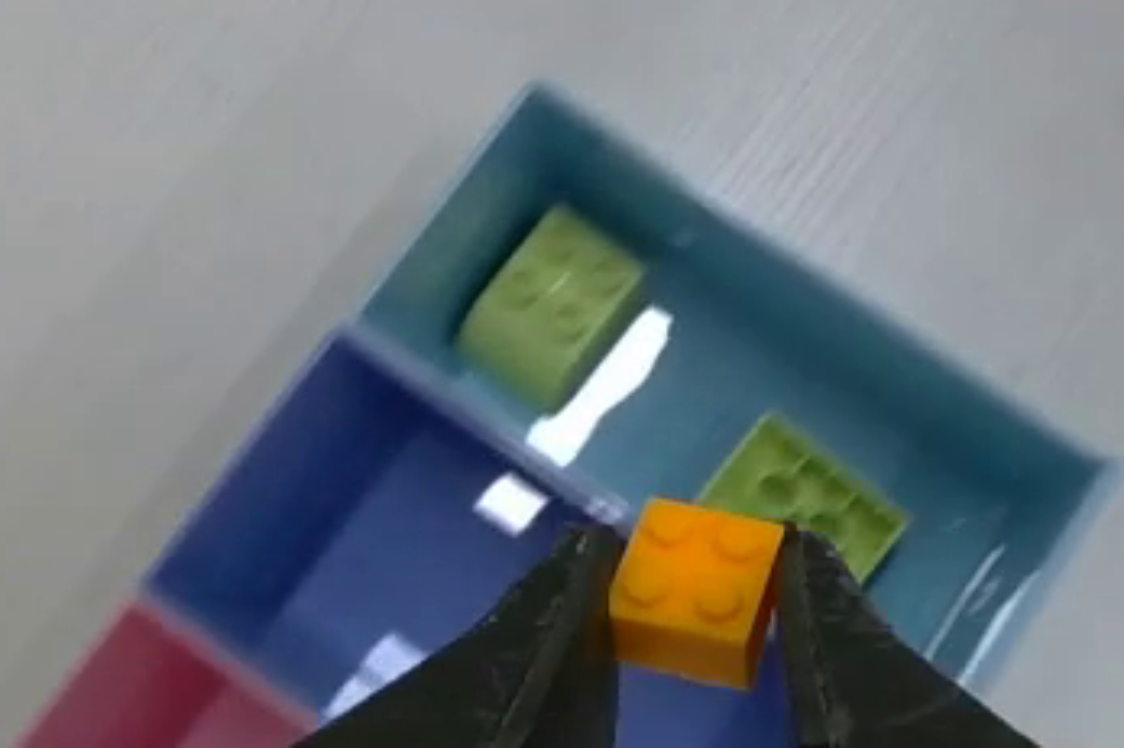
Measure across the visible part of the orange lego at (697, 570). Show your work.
True span ≈ 1.8 cm
Endpoints: (676, 672), (710, 511)
Span in pixels = √((710 − 676)² + (672 − 511)²) = 165 px
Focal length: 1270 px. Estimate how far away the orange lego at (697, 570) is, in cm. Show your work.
Distance = focal length × true span / span in pixels = 1270 × 1.8 / 165 = 13.9 cm
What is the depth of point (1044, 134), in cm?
37.9
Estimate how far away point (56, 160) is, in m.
0.367
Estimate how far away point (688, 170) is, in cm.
37.4
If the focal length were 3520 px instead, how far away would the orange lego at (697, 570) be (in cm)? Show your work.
Distance = focal length × true span / span in pixels = 3520 × 1.8 / 165 = 38.4 cm
